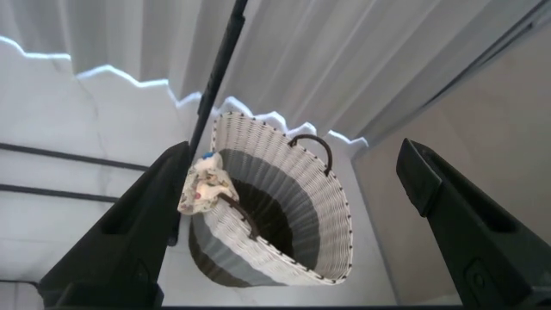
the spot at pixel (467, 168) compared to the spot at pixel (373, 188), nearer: the spot at pixel (467, 168)
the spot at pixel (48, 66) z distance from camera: 1.153 meters
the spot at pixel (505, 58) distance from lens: 1.049 meters
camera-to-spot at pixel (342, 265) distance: 0.706 meters
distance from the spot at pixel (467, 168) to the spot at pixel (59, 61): 1.728 meters
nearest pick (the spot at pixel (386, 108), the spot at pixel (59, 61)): the spot at pixel (59, 61)
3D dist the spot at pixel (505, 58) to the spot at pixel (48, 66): 1.816 meters
